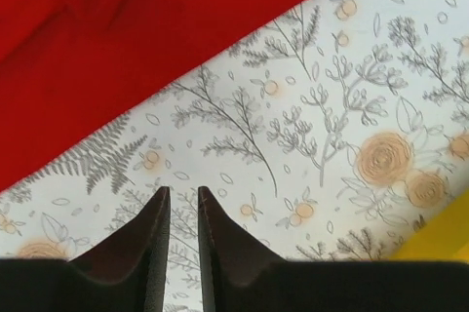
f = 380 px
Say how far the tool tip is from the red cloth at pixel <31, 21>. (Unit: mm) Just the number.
166

